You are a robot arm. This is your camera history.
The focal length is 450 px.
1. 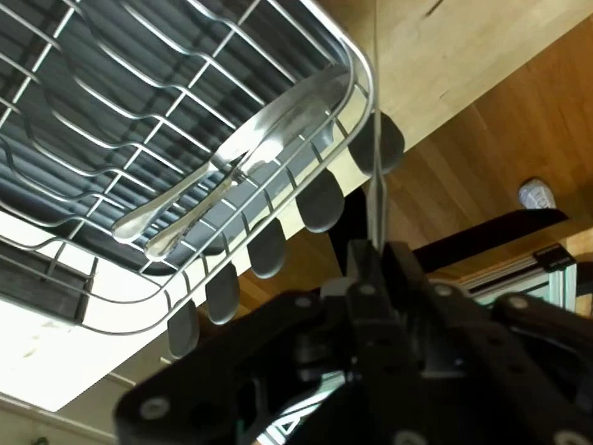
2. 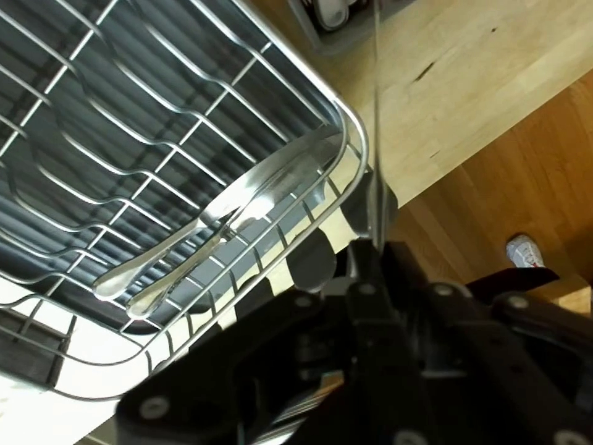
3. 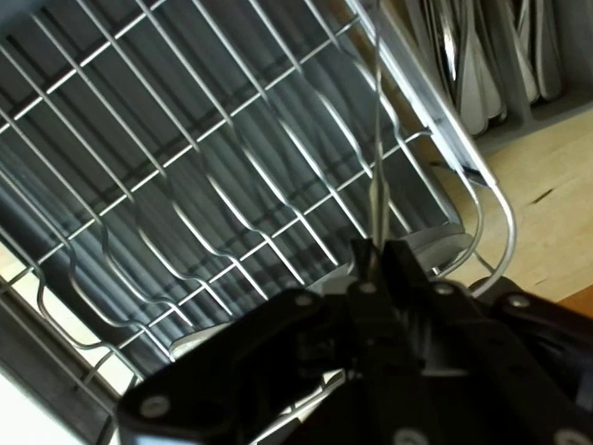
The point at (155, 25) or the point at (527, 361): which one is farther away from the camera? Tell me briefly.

The more distant is the point at (155, 25).

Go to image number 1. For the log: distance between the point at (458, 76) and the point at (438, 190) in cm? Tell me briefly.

Approximately 125.1 centimetres.

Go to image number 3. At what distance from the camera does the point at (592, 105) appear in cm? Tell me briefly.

Roughly 34.7 centimetres from the viewpoint.

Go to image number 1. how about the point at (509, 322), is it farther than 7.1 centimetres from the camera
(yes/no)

yes

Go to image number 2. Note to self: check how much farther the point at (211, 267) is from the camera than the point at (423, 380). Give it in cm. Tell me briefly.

Just about 31.1 centimetres.

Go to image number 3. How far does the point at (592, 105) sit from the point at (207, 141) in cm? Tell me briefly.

I'd say 29.3 centimetres.

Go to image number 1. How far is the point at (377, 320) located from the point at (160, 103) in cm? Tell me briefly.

About 31.1 centimetres.

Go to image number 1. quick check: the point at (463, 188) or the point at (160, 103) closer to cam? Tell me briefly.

the point at (160, 103)

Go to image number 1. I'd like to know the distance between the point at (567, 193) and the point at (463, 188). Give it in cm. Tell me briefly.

It comes to 46.2 centimetres.

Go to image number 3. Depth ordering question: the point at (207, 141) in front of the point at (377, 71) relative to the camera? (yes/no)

no

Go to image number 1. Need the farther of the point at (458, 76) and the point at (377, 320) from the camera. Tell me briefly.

That's the point at (458, 76).

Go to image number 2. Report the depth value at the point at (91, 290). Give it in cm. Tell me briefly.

The camera is 38.8 centimetres from the point at (91, 290).

